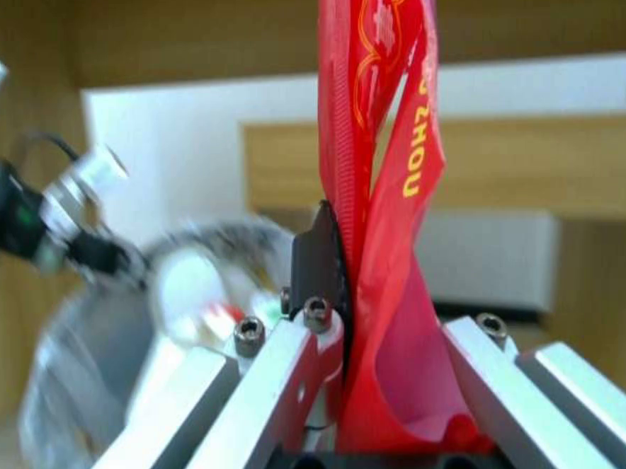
Q1. Tell me how much more distant the spot at pixel 18,279 is than the spot at pixel 515,175. No need to be exact. Spell it out.
A1. forty-one centimetres

Q2. Pick the nearer of the spot at pixel 23,310 and the spot at pixel 260,184.
A2. the spot at pixel 260,184

Q3. What depth does the camera see the spot at pixel 146,2 at? No need to be exact. Spell it out.
A3. eighty-one centimetres

Q4. Depth estimate for the spot at pixel 241,8, please. No need to be exact. Spell it out.
A4. seventy-six centimetres

Q5. Could you estimate how far the spot at pixel 10,27 is from the camera? No need to be exact. Spell it out.
A5. seventy-six centimetres

